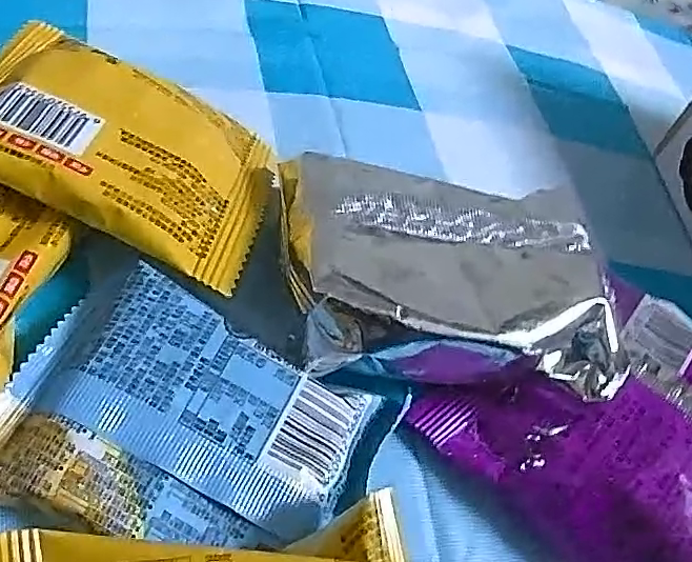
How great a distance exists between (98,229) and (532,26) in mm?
238

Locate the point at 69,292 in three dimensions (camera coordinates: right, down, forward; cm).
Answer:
(-6.6, 0.1, 18.2)

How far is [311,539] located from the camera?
141 mm

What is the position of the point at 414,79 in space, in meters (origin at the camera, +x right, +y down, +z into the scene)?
(0.026, -0.073, 0.276)

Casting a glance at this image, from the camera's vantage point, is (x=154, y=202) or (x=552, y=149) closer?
(x=154, y=202)

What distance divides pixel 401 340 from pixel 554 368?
0.133ft

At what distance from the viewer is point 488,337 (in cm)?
17.0

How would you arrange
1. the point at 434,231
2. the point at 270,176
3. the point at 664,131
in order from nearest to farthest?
1. the point at 434,231
2. the point at 270,176
3. the point at 664,131

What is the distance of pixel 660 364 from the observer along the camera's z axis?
0.198 meters

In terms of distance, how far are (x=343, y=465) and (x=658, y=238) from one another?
17.4 centimetres

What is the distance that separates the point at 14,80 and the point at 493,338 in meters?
0.129

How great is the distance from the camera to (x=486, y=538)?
18.0cm

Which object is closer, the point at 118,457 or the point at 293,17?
the point at 118,457

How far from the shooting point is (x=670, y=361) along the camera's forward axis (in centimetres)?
19.9

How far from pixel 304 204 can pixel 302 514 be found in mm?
74

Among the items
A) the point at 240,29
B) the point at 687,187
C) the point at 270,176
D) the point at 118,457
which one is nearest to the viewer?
the point at 118,457

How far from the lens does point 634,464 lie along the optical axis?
6.91 inches

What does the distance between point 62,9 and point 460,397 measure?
0.590ft

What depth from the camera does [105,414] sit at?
149 mm

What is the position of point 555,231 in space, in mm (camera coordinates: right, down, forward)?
(55, -15, 200)

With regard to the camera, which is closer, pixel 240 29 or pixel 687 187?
pixel 240 29

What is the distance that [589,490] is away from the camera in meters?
0.173

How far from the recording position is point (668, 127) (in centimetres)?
33.1
